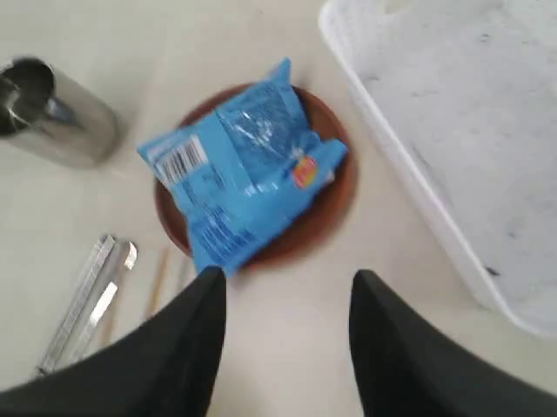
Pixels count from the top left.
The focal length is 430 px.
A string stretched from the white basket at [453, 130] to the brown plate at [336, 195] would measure 9.3 centimeters.
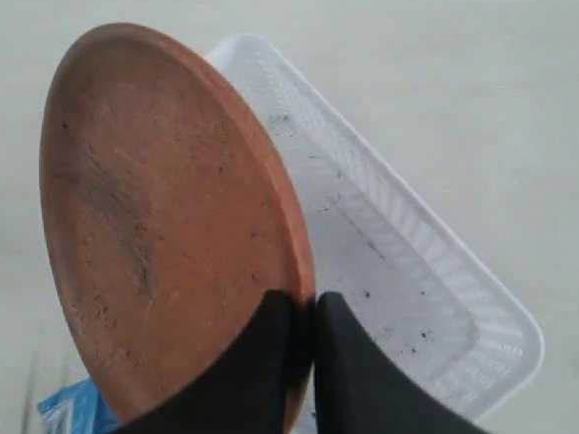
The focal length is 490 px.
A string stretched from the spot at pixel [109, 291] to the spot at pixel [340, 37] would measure 24.0 centimeters.
